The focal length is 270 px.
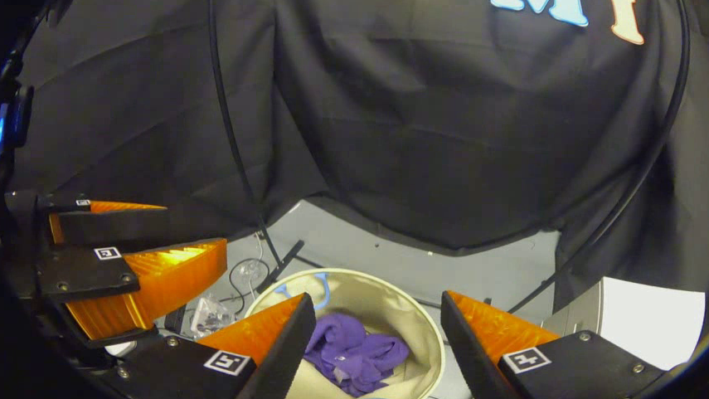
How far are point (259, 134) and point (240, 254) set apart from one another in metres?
0.729

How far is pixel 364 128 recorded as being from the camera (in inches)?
38.58

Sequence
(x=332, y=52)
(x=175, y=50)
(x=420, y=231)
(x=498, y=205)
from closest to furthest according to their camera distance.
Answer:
(x=175, y=50)
(x=332, y=52)
(x=498, y=205)
(x=420, y=231)

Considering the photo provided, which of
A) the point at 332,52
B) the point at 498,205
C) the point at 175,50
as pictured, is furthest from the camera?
the point at 498,205

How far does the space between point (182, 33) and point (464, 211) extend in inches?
54.33

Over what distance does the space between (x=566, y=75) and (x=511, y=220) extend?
0.772 meters

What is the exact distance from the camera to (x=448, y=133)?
864 millimetres

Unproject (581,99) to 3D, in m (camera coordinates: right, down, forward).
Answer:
(0.764, -0.368, 0.591)

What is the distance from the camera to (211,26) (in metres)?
0.435

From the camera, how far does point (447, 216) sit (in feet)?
3.772

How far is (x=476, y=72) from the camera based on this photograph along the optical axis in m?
0.692

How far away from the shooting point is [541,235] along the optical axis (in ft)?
3.858

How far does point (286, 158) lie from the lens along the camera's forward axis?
124.7cm

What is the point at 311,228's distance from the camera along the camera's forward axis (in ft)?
4.736

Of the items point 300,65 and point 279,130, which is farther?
point 279,130

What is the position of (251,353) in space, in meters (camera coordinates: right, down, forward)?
(-0.050, 0.084, 0.100)

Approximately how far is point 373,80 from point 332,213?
862mm

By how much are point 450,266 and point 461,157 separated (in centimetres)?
63.6

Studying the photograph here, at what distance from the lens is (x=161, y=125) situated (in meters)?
0.719

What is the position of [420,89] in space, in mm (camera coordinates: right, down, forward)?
(215, -416, 799)

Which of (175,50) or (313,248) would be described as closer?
(175,50)

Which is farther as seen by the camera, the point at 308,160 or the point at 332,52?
the point at 308,160

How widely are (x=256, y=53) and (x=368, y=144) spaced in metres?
0.630
